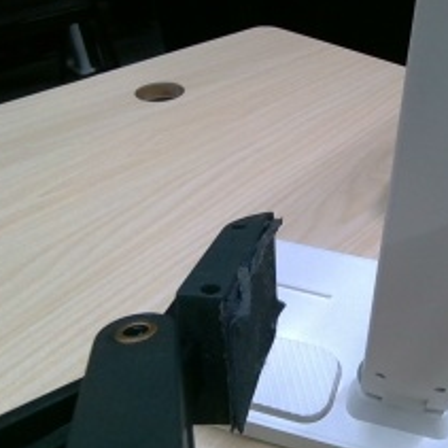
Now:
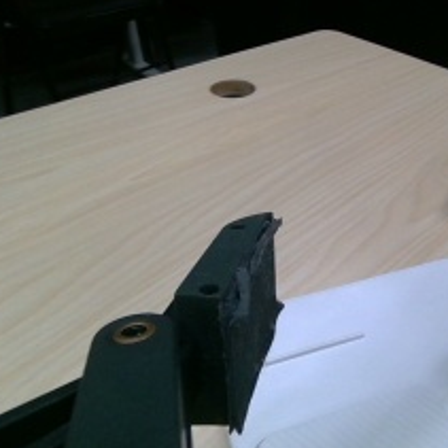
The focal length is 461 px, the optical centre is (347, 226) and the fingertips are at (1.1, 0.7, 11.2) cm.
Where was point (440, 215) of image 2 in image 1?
[373, 213]
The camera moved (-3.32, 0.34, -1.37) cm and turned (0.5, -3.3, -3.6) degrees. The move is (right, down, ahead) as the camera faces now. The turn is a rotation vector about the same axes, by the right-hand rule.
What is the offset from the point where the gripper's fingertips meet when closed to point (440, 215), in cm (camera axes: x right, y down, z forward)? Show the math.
Match in image 1: (373, 213)
Lens distortion: small
Without the rotation = (373, 213) rotated by (-0.5, 3.3, 3.6) degrees = (400, 219)
Parallax in x = 400 - 440 = -40 px
Pixels from centre = 400 - 347 = 53 px
Depth = (focal length · move right - pixels from centre · move ahead) / parallax = (461 · (-3.32) - 53 · (-1.37)) / (-40) = (-1530.52 - (-72.61)) / (-40) = -1457.91 / (-40) = 36.4 cm
Right of the camera = (x - centre x) · depth / focal length = (440 - 347) · 36.4 / 461 = 7.3 cm
Down from the camera = (y - centre y) · depth / focal length = (215 - 226) · 36.4 / 461 = -0.9 cm
From the fingertips = (right, down, depth) - fingertips = (7.3, -0.9, 36.4) - (1.1, 0.7, 11.2) = (6.2, -1.6, 25.2) cm
Between the fingers? no
